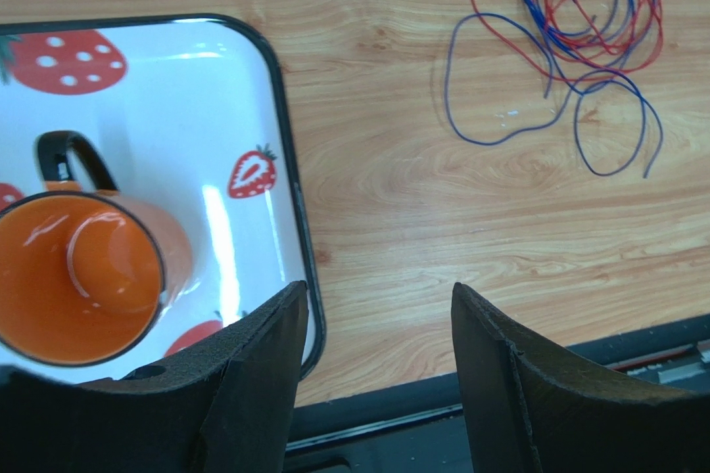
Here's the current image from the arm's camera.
How far past the fingertips, in the pointing direction, is the tray at x=288, y=198, in metres?
0.141 metres
Is the gripper currently to the right of the tray at x=288, y=198, so that it must move left? Answer yes or no.
yes
